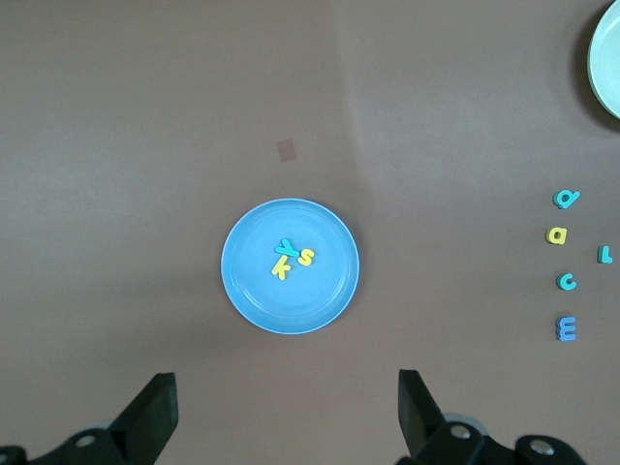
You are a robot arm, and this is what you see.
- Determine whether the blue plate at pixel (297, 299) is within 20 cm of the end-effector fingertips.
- No.
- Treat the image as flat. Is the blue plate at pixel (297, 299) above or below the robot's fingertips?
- Above.
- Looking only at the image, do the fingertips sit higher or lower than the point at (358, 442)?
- Higher.
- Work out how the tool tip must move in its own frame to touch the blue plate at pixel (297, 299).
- Left: 1.3 cm / down: 6.6 cm / forward: 39.1 cm.
